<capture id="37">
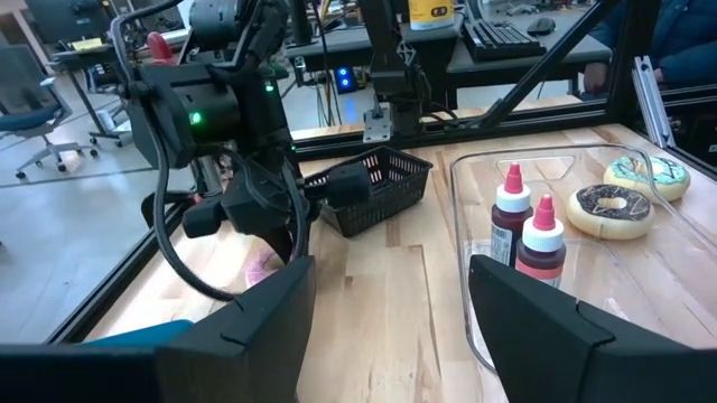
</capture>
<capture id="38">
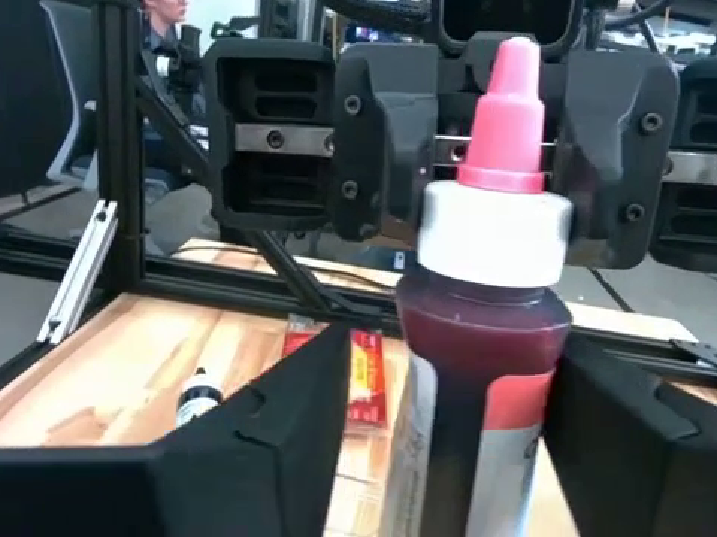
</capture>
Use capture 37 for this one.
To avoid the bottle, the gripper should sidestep left.
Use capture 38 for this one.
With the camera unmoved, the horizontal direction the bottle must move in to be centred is left.
